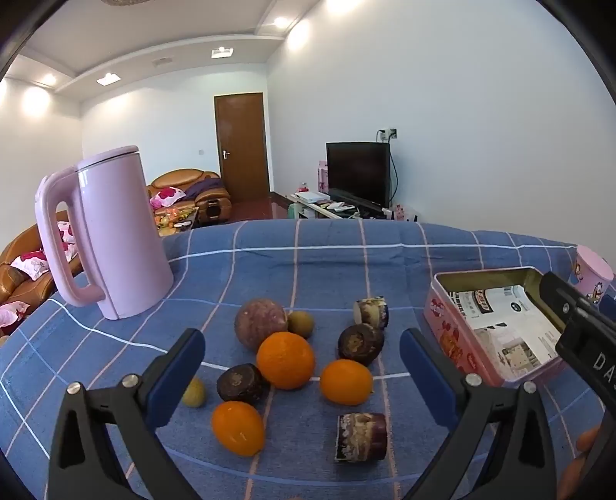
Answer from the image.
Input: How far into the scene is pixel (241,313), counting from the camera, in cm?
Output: 19.9 centimeters
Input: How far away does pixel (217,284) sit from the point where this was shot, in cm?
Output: 30.8 centimeters
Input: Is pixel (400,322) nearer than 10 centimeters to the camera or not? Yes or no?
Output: no
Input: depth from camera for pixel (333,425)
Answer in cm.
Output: 13.9 centimeters
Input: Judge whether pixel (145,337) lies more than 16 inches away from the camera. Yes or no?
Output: no
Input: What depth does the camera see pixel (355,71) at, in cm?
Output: 145.3 centimeters
